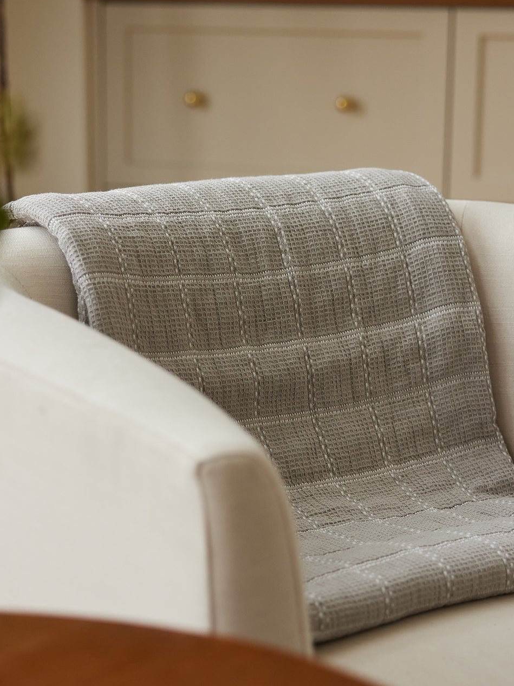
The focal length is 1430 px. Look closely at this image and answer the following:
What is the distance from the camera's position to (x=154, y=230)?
58.3 inches

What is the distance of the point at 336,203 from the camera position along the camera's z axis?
63.4 inches

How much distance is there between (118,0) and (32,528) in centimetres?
191

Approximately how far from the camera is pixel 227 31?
2881 mm

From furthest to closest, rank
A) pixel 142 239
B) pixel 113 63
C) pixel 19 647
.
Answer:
pixel 113 63 → pixel 142 239 → pixel 19 647

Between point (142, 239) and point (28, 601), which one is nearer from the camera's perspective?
point (28, 601)

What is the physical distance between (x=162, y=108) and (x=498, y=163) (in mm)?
684

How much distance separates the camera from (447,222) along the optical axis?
1.66m

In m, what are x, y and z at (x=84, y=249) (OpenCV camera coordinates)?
(-0.17, -0.09, 1.42)

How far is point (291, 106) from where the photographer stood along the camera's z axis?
2.89m

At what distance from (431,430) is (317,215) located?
27cm

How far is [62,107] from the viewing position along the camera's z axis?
2.93m

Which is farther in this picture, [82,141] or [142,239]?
[82,141]

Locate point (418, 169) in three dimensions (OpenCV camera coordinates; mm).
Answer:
(322, -345, 2868)

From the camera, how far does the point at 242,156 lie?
294 cm

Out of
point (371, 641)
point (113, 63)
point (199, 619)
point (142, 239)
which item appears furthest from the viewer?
point (113, 63)

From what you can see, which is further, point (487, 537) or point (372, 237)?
point (372, 237)

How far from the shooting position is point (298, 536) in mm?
1381

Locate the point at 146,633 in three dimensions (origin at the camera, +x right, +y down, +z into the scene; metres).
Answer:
(-0.07, 0.18, 0.86)

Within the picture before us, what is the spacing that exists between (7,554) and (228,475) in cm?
34

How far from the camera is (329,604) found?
3.85 feet

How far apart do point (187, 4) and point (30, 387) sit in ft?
6.15

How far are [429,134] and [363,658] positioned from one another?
1838 millimetres
